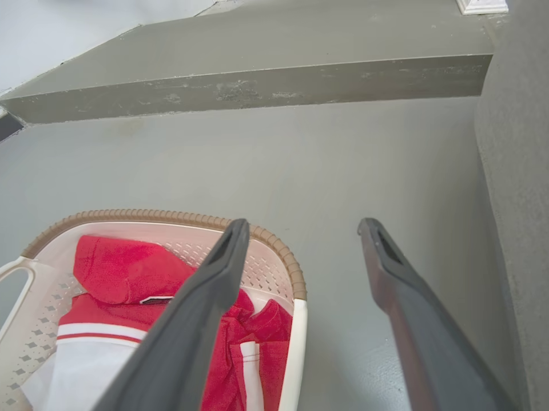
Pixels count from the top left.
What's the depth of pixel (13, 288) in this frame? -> 44.9 cm
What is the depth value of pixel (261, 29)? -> 53.7 cm
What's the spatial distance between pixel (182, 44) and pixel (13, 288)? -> 52.6 cm
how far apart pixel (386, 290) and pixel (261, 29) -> 58.7 cm
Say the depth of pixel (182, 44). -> 57.7 cm
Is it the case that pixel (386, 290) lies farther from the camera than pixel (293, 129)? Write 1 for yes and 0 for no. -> 0
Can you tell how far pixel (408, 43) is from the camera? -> 41.5 cm
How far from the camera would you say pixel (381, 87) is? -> 44.0 cm
